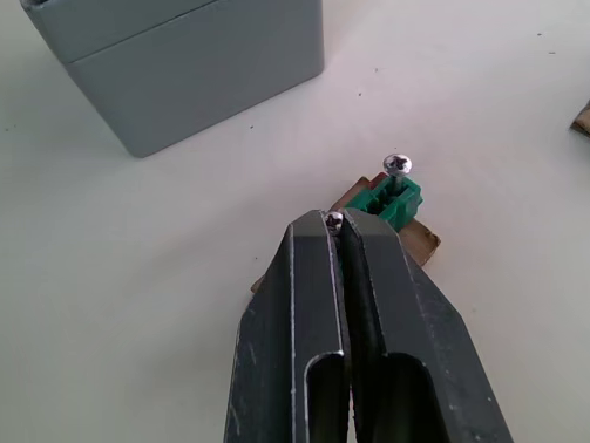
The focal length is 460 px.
Looking at this photo, what's the depth of pixel x=262, y=224? Answer in a sentence. It's roughly 13.0 centimetres from the lens.
Pixel x=340, y=95 and pixel x=391, y=274: which one is nearer to the camera? Answer in a sentence. Pixel x=391, y=274 is closest.
how far is pixel x=307, y=19 from pixel x=340, y=95 in real life
Answer in a sentence. The distance is about 2.7 centimetres.
Need the closer of pixel x=393, y=109 and pixel x=451, y=345 to the camera. Answer in a sentence. Pixel x=451, y=345 is nearer.
